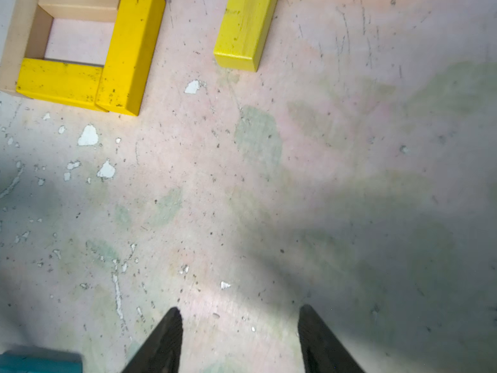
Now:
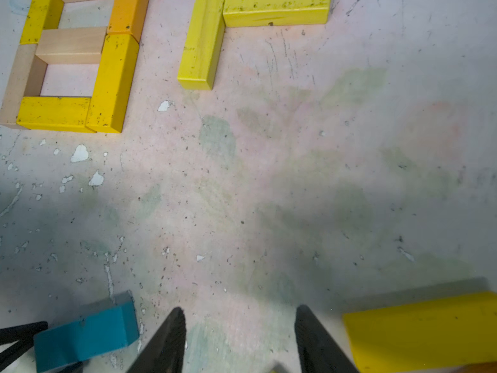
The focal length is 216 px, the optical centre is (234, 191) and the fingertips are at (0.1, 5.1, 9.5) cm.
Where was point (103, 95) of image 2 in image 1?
[118, 66]
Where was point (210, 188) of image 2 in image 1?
[244, 201]
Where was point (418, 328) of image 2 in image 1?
out of view
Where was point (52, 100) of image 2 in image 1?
[57, 66]
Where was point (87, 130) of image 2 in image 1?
[98, 109]
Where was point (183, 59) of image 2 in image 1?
[223, 26]
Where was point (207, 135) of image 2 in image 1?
[246, 132]
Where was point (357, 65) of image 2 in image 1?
[469, 56]
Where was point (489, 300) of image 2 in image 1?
out of view
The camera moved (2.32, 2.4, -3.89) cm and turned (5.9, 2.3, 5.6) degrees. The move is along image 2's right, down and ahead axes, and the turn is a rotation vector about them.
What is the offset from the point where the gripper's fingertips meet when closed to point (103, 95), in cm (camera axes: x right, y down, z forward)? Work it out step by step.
Same point in image 1: (118, 66)
Lens distortion: small
Corrected for the turn = (118, 66) rotated by (-5.9, -2.3, -5.6) degrees = (102, 103)
Parallax in y = 103 − 95 = 8 px, too small to triangulate
Depth by eye ≈ 21.0 cm
Right of the camera ≈ -12.7 cm
Down from the camera ≈ -8.7 cm
From the fingertips = (right, down, depth) − fingertips = (-12.7, -8.7, 21.0) − (0.1, 5.1, 9.5) = (-12.8, -13.8, 11.5) cm
Between the fingers? no
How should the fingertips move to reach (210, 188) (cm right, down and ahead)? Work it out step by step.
Same point in image 1: (244, 201)
Lens distortion: small
Corrected for the turn = (244, 201) rotated by (-5.9, -2.3, -5.6) degrees = (237, 223)
Parallax in y = 223 − 188 = 35 px
Pixels from centre = 223 − 191 = 32 px
Depth = (focal length × move down − pixels from centre × move ahead) / parallax = (216 × 2.4 − 32 × (-3.89)) / 35 = (518.4 − (-124.48)) / 35 = 642.88 / 35 = 18.4 cm
Right of the camera = (x − centre x) × depth / focal length = (210 − 234) × 18.4 / 216 = -2.0 cm
Down from the camera = (y − centre y) × depth / focal length = (188 − 191) × 18.4 / 216 = -0.3 cm
From the fingertips = (right, down, depth) − fingertips = (-2.0, -0.3, 18.4) − (0.1, 5.1, 9.5) = (-2.1, -5.4, 8.9) cm
Between the fingers? no
